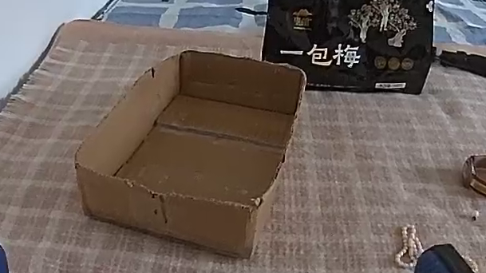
Would the horizontal pixel coordinate of the centre be larger than that of the red-strapped watch?
No.
Should a rope on the red-strapped watch be pulled leftwards to centre it in the frame?
Yes.
